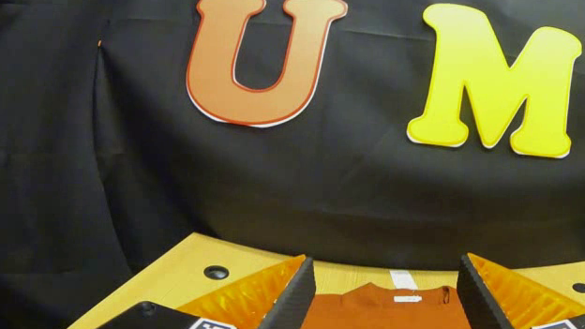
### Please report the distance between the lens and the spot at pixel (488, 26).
approximately 44.2 cm

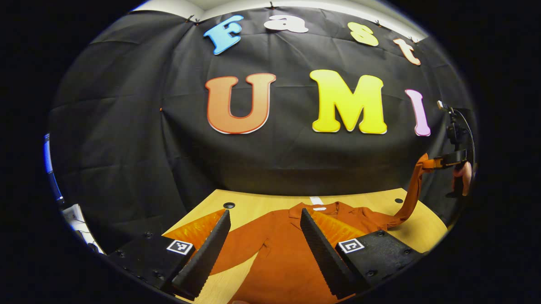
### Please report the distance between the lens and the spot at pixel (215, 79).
approximately 60.4 cm

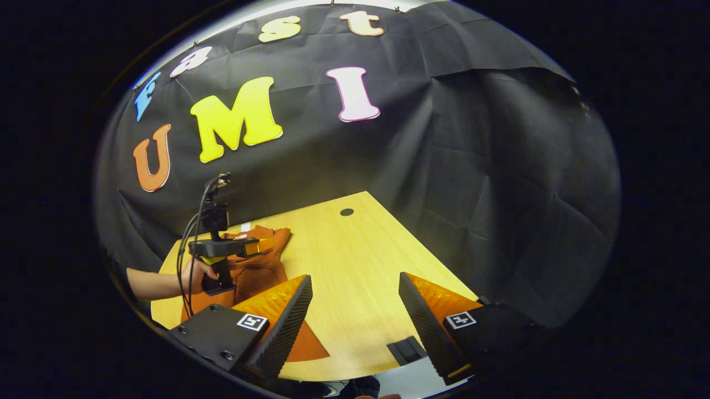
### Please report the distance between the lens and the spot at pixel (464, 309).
approximately 7.6 cm

